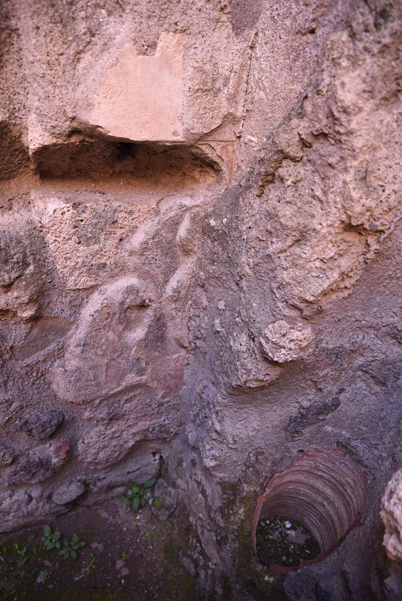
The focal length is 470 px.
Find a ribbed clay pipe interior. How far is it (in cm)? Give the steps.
Location: (315, 499)
Endpoints: (253, 549), (357, 466)
Apparent size = √((357 − 253)² + (549 − 466)²) = 133 px
Actual size ≈ 23.1 cm
Distance = focal length × actual size / apparent size = 470 × 23.1 / 133 = 81.6 cm
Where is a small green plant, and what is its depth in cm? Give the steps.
Location: (140, 495)
Endpoints: (122, 502), (156, 480)
Apparent size = √((156 − 122)² + (502 − 480)²) = 40 px
Actual size ≈ 8.3 cm
Distance = focal length × actual size / apparent size = 470 × 8.3 / 40 = 97.5 cm
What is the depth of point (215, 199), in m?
0.74
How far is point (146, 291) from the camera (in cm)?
78.2
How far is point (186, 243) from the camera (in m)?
0.77
